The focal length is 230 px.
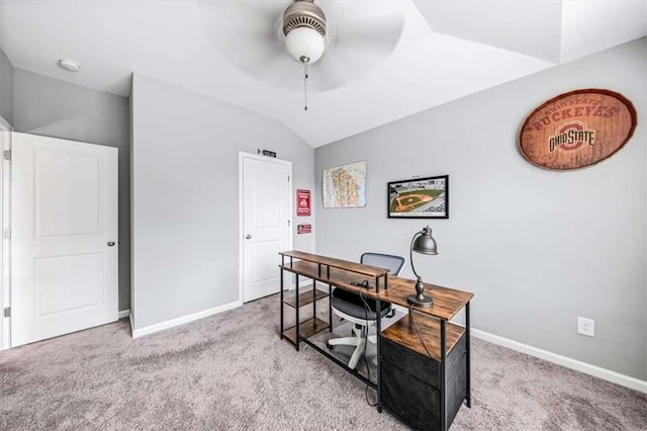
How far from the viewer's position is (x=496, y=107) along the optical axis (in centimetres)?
210

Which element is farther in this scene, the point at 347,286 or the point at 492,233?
the point at 492,233

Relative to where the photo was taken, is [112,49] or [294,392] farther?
[112,49]

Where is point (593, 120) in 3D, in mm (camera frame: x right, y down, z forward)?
(1965, -687, 1677)

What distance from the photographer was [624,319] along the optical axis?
5.29 ft

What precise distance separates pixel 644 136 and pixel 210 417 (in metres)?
3.33

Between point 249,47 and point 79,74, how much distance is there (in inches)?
73.2

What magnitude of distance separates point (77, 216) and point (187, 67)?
191 centimetres

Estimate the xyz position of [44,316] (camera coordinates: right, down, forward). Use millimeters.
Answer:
(-2721, 983, 2254)

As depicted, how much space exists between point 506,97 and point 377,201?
1.61 m

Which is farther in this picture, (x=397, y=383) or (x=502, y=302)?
(x=502, y=302)

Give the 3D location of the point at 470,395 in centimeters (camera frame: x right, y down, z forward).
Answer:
(97, 118, 151)

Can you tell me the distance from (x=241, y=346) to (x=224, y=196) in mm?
1720

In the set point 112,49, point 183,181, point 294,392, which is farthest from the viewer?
point 183,181

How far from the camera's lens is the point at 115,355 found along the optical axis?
2.01m

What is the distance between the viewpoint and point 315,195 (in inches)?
157

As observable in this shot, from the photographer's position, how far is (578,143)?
1.73 metres

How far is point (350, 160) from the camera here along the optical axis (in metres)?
3.38

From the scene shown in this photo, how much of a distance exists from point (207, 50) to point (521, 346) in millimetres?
3772

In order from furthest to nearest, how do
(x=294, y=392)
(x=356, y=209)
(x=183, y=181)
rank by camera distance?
(x=356, y=209), (x=183, y=181), (x=294, y=392)

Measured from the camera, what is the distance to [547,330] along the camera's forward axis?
189 centimetres

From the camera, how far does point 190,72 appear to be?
2322mm

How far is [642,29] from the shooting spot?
4.83 feet
